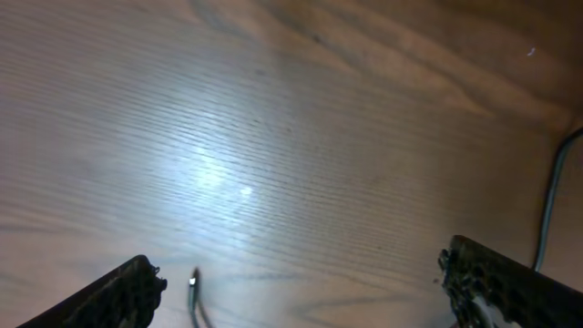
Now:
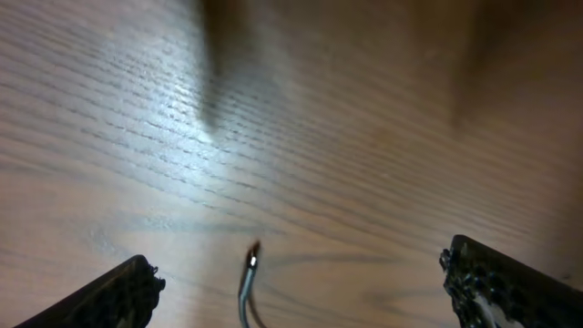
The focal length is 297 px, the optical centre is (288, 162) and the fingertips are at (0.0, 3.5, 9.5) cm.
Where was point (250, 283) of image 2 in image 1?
[197, 299]
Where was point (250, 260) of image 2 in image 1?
[189, 280]
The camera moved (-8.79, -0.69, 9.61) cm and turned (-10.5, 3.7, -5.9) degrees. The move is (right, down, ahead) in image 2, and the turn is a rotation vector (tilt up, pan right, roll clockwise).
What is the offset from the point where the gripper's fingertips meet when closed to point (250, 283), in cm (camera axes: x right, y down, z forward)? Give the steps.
Match in image 1: (197, 299)
Lens distortion: small
With the camera's turn undone = (197, 299) rotated by (10.5, -3.7, 5.9) degrees = (171, 229)
Shift in x = 171 - 250 = -79 px
Pixels from centre = 171 - 288 = -117 px
Depth = (focal length × move right - pixels from centre × move ahead) / shift = (297 × (-8.79) - (-117) × 9.61) / (-79) = (-2610.63 - (-1124.37)) / (-79) = -1486.26 / (-79) = 18.8 cm
Right of the camera = (x - centre x) × depth / focal length = (250 - 288) × 18.8 / 297 = -2.4 cm
Down from the camera = (y - centre y) × depth / focal length = (283 - 162) × 18.8 / 297 = 7.7 cm
Offset = (right, down, depth) - fingertips = (-2.4, 7.7, 18.8) - (0.0, 3.5, 9.5) = (-2.4, 4.2, 9.3) cm
Between the fingers? no
